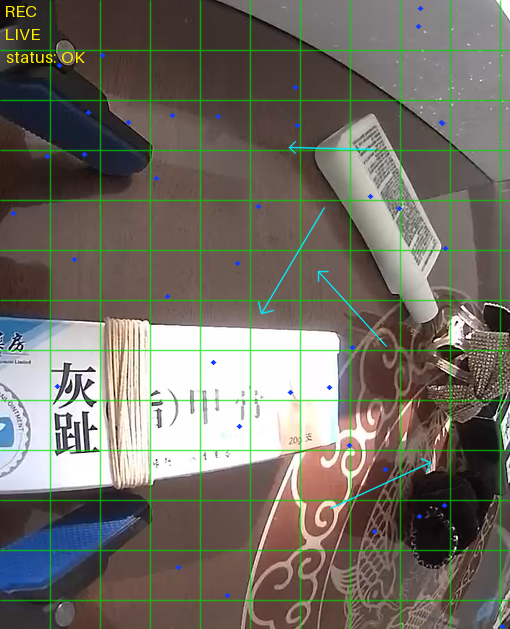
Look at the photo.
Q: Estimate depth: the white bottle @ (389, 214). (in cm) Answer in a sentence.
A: From where the picture was taken, the white bottle @ (389, 214) is about 16.9 cm away.
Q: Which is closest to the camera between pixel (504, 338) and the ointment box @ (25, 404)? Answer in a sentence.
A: Between pixel (504, 338) and the ointment box @ (25, 404), the one that comes first in depth is the ointment box @ (25, 404).
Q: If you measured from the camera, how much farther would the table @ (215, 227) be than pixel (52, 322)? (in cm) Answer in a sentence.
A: The distance from the camera to the table @ (215, 227) exceeds that to pixel (52, 322) by 5.6 cm.
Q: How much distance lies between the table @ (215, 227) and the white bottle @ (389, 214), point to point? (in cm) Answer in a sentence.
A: As the crow flies, the table @ (215, 227) to the white bottle @ (389, 214) is 8.6 cm.
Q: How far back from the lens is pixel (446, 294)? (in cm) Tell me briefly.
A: Pixel (446, 294) appears at a camera distance of 23.4 cm.
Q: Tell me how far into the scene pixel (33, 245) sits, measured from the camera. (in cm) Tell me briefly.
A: Pixel (33, 245) has a depth from the camera of 9.9 cm.
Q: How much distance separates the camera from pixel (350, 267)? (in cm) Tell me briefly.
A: Pixel (350, 267) is at a depth of 17.7 cm.
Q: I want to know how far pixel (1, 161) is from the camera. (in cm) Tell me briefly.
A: The camera sees pixel (1, 161) at a depth of 9.2 cm.
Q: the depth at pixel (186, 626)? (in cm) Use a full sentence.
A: The distance between the camera and pixel (186, 626) comes out to 11.7 cm.
